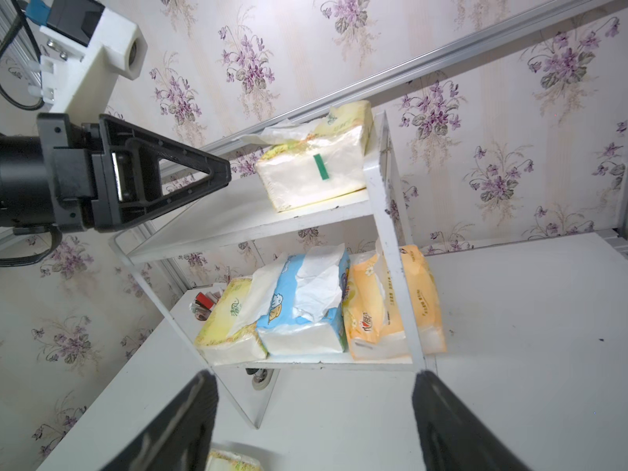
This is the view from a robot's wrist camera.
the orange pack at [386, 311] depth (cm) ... 27.5
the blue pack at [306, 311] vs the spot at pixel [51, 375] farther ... spot at pixel [51, 375]
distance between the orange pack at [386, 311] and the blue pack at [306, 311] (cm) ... 8.8
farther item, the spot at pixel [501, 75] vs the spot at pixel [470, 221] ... spot at pixel [470, 221]
